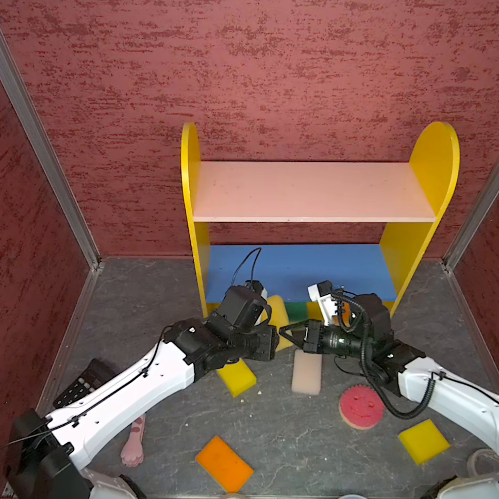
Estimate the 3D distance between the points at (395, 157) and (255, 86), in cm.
40.7
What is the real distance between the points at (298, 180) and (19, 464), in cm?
70.5
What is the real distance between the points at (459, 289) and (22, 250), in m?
1.281
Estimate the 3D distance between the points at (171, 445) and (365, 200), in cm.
69.4
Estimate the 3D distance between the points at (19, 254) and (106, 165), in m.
0.326
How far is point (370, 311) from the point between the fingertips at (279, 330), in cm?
22.1
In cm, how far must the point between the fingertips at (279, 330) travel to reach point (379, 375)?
23.7
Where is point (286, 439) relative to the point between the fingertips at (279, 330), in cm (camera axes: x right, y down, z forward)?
2.0, 26.0, 7.5
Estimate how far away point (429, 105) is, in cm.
88.7
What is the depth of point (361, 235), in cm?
119.9
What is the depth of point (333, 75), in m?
0.828
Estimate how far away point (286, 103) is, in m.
0.876
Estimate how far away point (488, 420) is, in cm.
47.7
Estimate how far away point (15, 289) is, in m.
0.873
